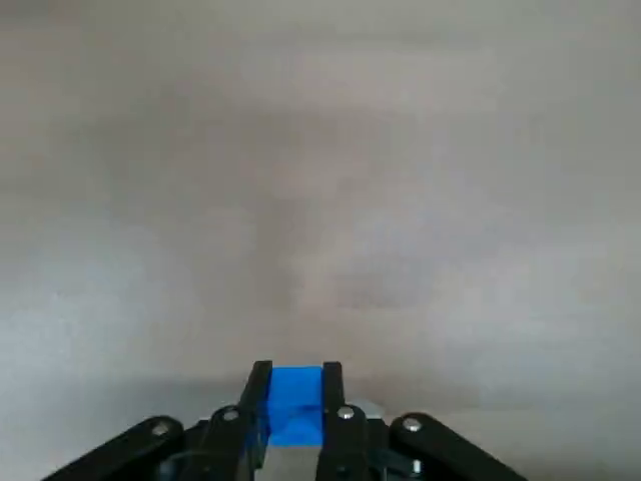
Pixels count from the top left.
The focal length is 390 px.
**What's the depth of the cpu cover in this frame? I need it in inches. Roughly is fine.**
no cpu cover visible

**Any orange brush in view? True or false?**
false

